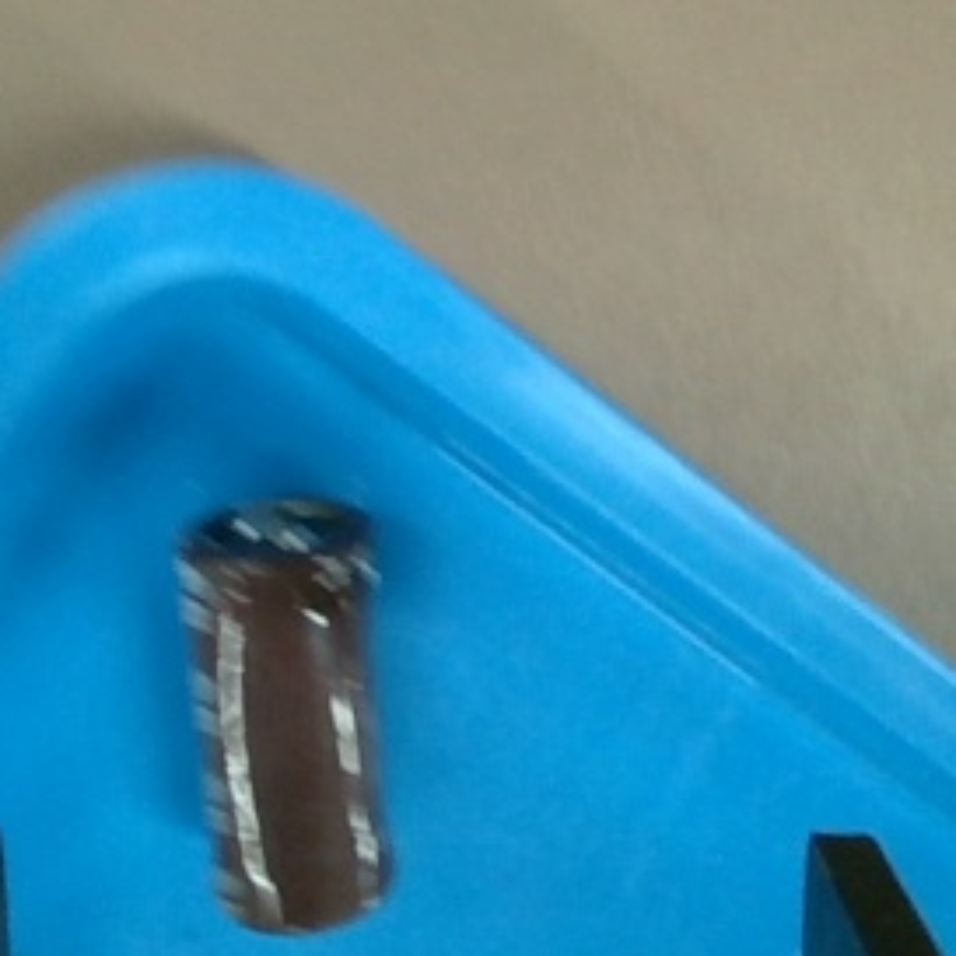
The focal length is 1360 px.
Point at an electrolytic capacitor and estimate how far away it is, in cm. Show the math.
Location: (281, 723)
Edges: (196, 727), (377, 708)
Size in pixels = √((377 - 196)² + (727 - 708)²) = 182 px
True size ≈ 2.5 cm
Distance from the camera = focal length × true size / size in pixels = 1360 × 2.5 / 182 = 18.7 cm
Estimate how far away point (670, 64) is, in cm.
21.2
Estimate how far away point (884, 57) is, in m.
0.216
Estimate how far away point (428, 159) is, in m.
0.209
